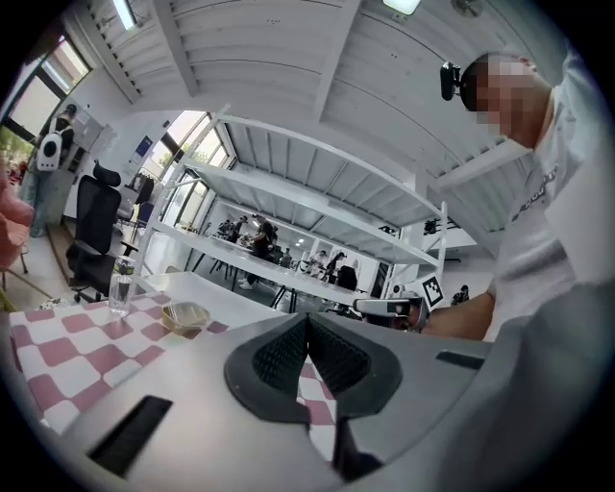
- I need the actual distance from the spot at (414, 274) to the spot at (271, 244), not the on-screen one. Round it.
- Just about 2.5 m.
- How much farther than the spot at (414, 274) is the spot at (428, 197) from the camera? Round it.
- About 0.5 m.
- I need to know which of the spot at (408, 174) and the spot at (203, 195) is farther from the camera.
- The spot at (203, 195), I'd say.
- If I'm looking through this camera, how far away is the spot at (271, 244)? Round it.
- Depth: 3.0 m.
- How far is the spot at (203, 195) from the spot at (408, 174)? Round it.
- Roughly 7.4 m in a straight line.
